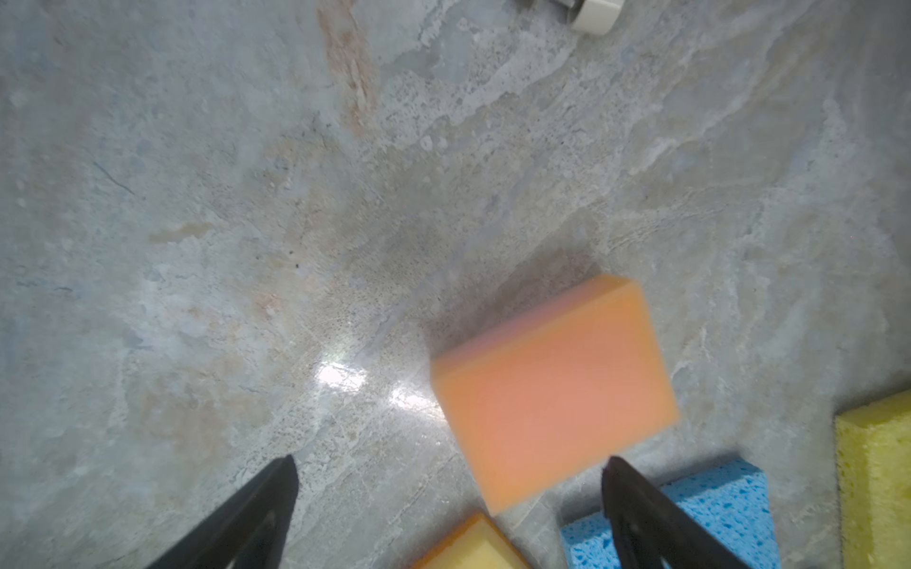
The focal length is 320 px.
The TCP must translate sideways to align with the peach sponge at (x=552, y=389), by 4.8 centimeters to the right.
